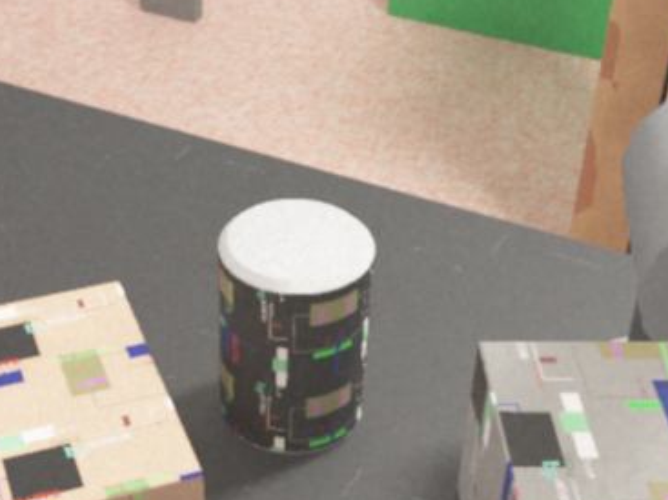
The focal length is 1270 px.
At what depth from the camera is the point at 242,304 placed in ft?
1.934

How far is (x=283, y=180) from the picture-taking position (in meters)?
0.843

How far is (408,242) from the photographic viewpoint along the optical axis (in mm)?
792

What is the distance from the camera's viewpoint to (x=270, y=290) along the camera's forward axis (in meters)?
0.576

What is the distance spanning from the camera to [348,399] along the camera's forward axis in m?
0.631

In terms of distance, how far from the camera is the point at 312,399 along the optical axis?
0.615 metres

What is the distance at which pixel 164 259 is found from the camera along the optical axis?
767 mm

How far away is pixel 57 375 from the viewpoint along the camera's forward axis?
587 mm

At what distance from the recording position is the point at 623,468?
36.5 centimetres
